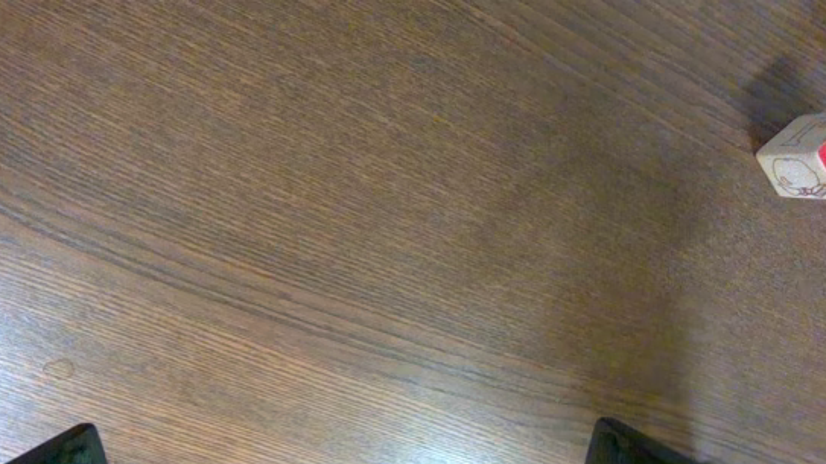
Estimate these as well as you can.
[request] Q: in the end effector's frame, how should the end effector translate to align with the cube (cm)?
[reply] 21.2 centimetres to the right, 2.0 centimetres up
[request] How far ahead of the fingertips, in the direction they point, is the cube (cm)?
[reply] 16.2 centimetres
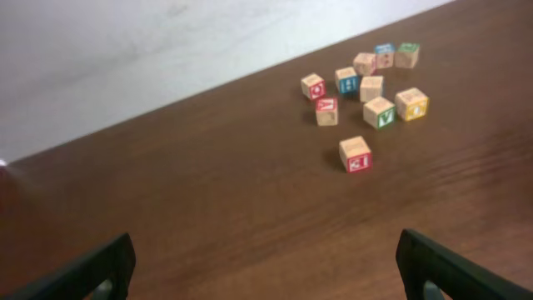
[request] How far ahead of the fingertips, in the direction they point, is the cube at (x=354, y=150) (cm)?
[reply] 23.4 centimetres
